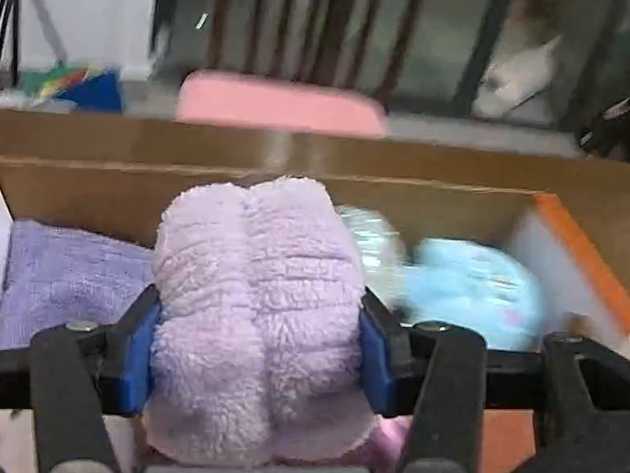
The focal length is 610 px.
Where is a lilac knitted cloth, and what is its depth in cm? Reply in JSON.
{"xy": [256, 270], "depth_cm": 14.0}
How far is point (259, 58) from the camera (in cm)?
120.6
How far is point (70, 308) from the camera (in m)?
0.254
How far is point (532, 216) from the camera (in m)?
0.355
